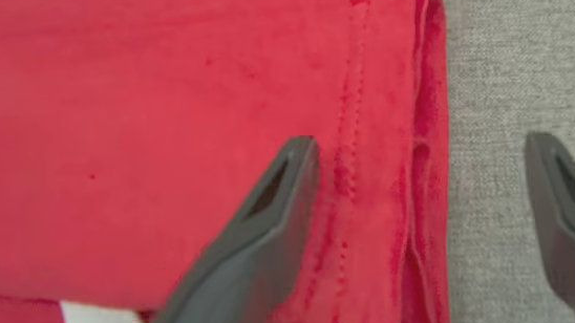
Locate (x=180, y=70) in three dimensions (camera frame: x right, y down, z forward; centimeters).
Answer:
(-2.9, -2.5, 15.0)

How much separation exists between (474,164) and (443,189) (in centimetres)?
1.1

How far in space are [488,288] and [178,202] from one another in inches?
2.97

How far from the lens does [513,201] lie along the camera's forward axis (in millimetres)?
116

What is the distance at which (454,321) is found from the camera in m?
0.11

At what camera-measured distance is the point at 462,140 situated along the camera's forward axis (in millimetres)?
125

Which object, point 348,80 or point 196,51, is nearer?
point 348,80

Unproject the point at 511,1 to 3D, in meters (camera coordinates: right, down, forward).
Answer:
(0.063, -0.045, 0.135)

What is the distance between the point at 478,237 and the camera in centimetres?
11.7

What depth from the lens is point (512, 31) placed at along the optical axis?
132 mm

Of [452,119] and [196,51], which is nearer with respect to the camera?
[452,119]

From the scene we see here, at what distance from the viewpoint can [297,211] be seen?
0.10 m

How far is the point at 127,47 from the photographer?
16.0 cm

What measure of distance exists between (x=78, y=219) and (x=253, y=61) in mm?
58

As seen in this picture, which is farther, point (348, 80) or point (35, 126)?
point (35, 126)

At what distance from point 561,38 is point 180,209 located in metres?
0.11

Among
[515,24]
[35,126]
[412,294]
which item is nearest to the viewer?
[412,294]

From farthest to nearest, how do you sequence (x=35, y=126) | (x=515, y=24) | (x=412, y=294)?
(x=35, y=126), (x=515, y=24), (x=412, y=294)

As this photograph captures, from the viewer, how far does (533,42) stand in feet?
0.42

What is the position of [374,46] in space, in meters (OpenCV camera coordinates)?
(0.021, -0.029, 0.127)

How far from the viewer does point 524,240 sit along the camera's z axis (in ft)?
0.37

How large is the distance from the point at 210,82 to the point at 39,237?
0.06 metres
